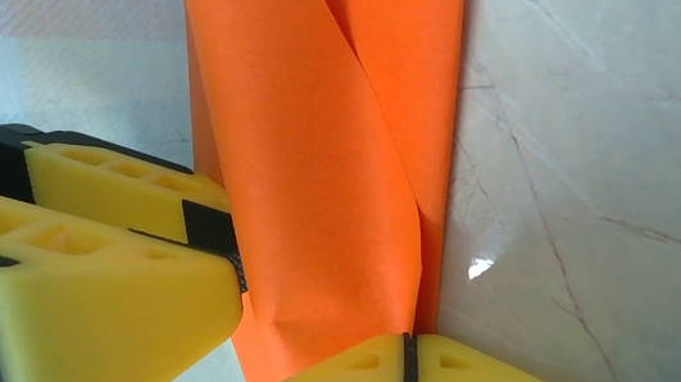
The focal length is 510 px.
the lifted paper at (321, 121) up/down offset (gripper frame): Up by 4.0 cm.
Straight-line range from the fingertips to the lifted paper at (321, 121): 4.8 cm.
